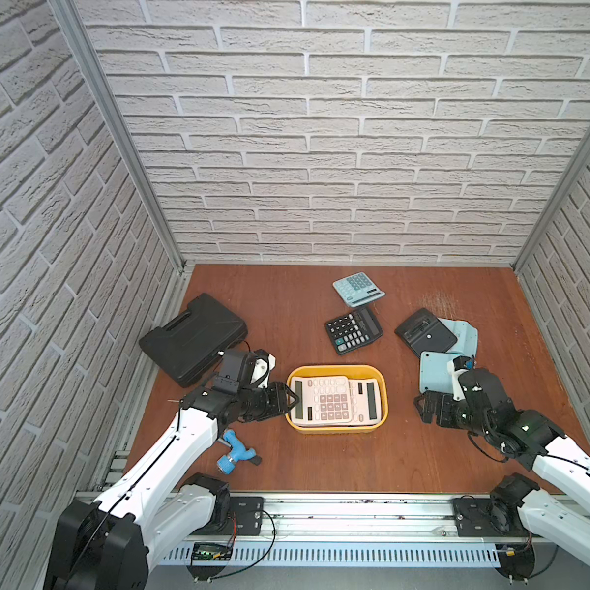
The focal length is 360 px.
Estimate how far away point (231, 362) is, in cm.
65.5
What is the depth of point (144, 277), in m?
1.05
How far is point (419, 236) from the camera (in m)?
1.18
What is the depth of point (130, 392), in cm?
98.4
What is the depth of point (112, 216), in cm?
89.0
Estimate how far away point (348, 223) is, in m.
1.15
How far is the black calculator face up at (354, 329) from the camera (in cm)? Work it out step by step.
True size ≈ 14.6 cm
Edges: (332, 340), (376, 318)
Size in pixels = √((376 − 332)² + (340 − 318)²) = 49 px
Depth = focal length × true size ÷ size in pixels = 360 × 14.6 ÷ 49 = 107.3 cm
